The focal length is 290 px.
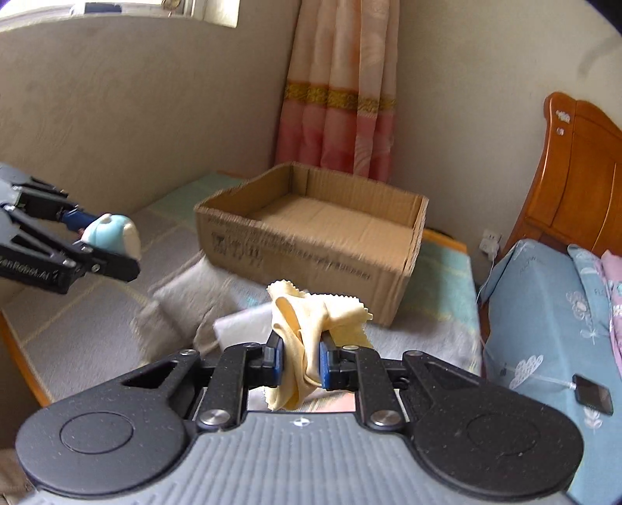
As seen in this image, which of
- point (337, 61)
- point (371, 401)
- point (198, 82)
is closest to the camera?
point (371, 401)

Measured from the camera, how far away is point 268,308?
25.8cm

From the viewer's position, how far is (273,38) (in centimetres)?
60.6

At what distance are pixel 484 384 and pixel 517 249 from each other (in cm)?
106.2

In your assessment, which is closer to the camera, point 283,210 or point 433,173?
point 283,210

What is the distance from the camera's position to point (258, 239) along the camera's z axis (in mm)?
301

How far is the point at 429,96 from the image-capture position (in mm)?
905

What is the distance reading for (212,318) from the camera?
0.808 feet

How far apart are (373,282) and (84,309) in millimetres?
325

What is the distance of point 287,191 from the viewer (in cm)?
52.1

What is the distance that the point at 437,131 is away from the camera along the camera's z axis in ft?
3.162

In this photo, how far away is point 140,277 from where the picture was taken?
0.324m

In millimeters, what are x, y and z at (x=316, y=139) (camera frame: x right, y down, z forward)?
(46, -374, 795)

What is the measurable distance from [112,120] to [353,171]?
0.663 m

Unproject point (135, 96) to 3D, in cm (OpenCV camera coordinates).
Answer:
(-27.4, -28.2, 36.1)

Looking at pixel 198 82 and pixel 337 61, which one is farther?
pixel 337 61

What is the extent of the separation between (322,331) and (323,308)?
10 mm

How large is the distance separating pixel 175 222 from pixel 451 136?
1.045 metres

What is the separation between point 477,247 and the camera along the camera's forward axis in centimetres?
112.2

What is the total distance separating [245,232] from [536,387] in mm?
674

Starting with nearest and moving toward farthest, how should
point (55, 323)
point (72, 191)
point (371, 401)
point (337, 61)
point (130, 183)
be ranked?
point (371, 401), point (55, 323), point (72, 191), point (130, 183), point (337, 61)

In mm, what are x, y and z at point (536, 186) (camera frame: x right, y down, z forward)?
(839, -286, 749)
